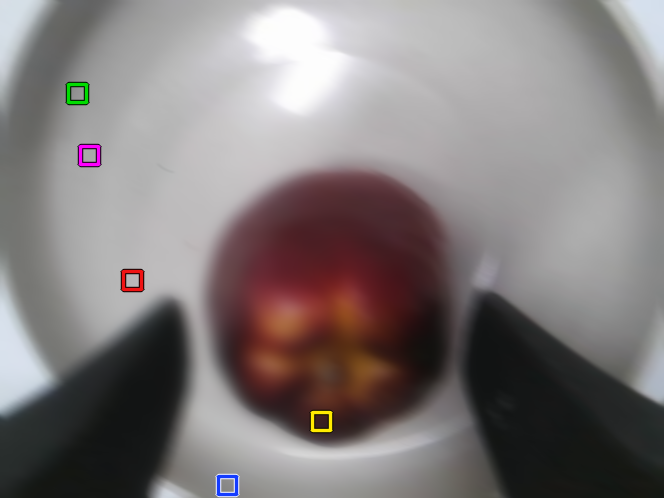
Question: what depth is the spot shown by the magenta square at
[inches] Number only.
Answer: 6.7

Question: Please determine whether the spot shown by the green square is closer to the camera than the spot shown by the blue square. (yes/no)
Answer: yes

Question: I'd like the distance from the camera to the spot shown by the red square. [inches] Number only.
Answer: 7.4

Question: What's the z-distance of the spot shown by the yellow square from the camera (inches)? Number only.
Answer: 4.3

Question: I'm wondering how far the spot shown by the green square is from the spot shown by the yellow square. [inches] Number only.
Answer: 4.9

